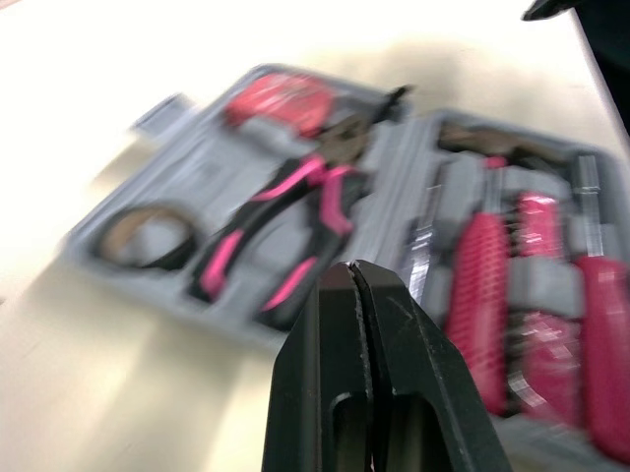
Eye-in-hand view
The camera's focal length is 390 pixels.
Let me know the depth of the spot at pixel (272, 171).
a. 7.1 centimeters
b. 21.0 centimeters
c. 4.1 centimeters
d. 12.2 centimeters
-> b
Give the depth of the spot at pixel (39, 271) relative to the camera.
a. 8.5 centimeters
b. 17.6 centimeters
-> b
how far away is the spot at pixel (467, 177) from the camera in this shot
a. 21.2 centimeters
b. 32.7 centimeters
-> a
